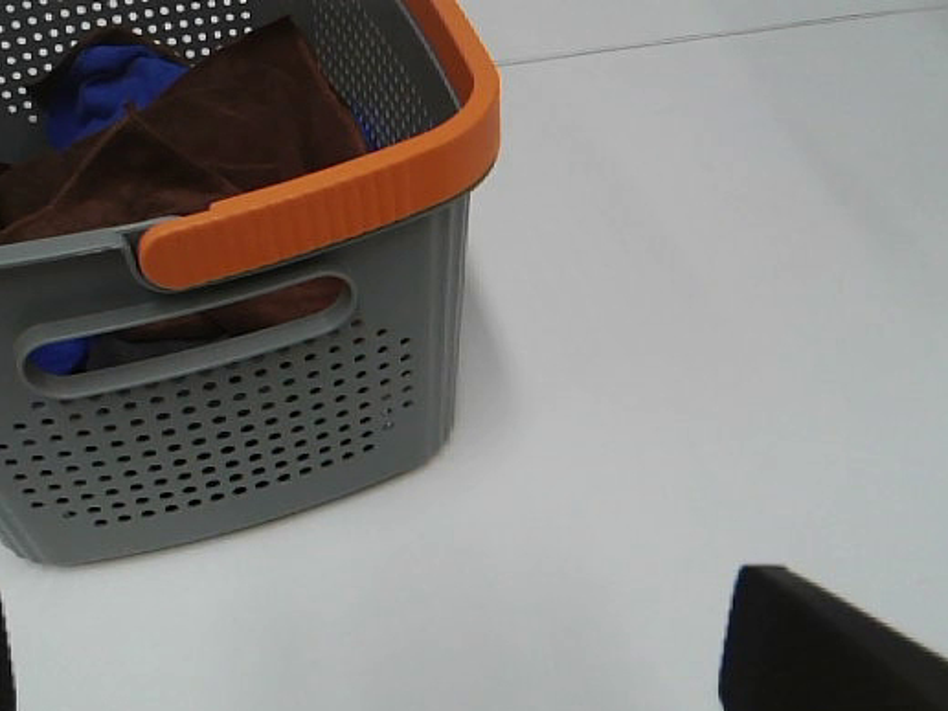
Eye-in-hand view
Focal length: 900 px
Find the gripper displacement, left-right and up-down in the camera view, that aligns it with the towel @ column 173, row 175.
9.9 centimetres left and 1.0 centimetres up to line up with the towel @ column 173, row 175.

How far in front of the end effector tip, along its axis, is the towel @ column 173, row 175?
41.7 centimetres more.

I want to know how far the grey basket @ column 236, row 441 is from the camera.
Depth: 37.7 centimetres.

